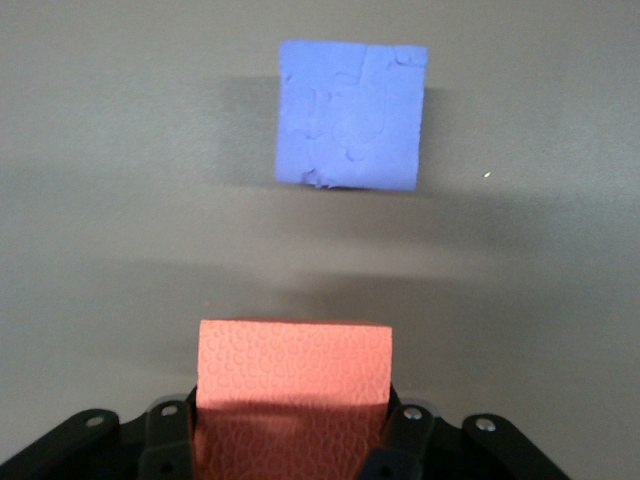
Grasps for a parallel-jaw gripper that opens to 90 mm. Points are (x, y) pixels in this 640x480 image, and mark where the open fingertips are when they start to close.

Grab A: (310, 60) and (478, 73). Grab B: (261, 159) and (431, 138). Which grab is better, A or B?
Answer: B

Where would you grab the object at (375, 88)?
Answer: [[266, 120], [431, 132]]

